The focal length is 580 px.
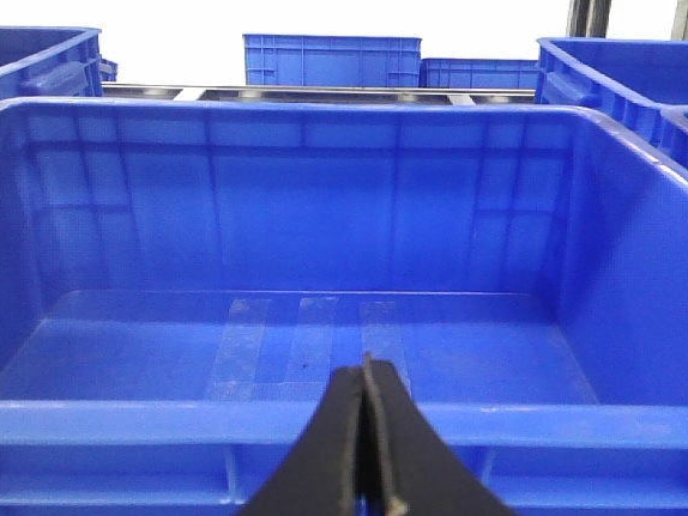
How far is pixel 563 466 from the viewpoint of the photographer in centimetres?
18.3

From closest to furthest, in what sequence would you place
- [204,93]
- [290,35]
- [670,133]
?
[670,133], [204,93], [290,35]

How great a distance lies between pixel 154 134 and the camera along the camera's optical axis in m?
0.42

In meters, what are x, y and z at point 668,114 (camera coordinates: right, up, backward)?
(0.223, 0.099, -0.400)

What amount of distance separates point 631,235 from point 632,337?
5.8cm

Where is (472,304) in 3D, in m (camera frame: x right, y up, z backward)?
(0.102, -0.037, -0.464)

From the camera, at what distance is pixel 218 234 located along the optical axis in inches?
17.99

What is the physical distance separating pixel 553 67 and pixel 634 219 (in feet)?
1.09

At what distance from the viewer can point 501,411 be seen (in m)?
0.17

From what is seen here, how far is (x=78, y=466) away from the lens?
18.3 cm

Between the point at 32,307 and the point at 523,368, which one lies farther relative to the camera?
the point at 32,307

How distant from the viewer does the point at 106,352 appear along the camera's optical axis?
0.42 meters

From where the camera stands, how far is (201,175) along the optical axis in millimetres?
434

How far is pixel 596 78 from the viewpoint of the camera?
50.4 cm

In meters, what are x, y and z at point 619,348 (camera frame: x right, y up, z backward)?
(0.163, -0.054, -0.346)

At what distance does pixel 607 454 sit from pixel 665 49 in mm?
633

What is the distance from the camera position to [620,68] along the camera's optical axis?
2.191 ft

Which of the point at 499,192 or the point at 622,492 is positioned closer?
the point at 622,492

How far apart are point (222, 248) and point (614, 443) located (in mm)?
348

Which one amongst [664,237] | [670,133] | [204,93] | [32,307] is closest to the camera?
[664,237]

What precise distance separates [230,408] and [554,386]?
26.8 cm

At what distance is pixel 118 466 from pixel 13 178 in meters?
0.30
